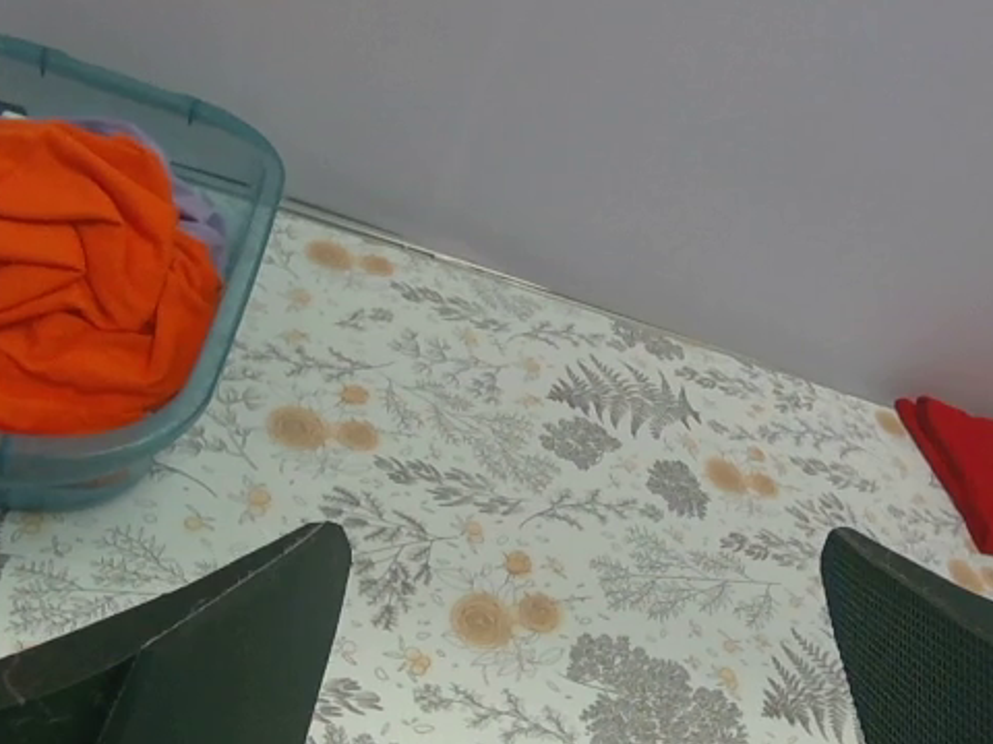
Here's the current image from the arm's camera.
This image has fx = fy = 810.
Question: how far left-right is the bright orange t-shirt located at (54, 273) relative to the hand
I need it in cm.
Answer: 30.4 centimeters left.

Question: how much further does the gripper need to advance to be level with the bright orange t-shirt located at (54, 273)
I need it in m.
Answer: About 0.285 meters.

